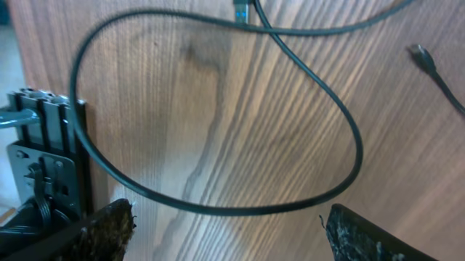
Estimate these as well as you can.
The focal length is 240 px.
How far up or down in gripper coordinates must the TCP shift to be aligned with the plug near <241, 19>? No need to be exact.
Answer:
Shift 0.07 m up.
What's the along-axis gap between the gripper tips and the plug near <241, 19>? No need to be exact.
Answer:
Something like 0.13 m.
